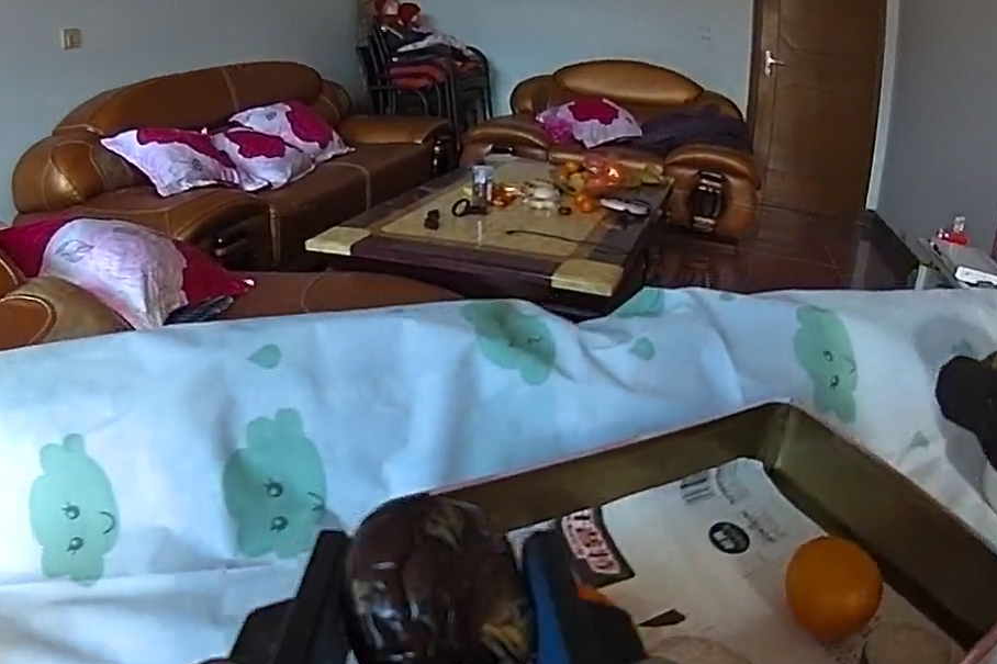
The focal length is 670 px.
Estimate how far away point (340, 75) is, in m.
4.078
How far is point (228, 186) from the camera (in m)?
2.246
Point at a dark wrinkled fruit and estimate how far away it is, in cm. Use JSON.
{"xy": [440, 619], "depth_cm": 9.3}
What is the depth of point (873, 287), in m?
2.828
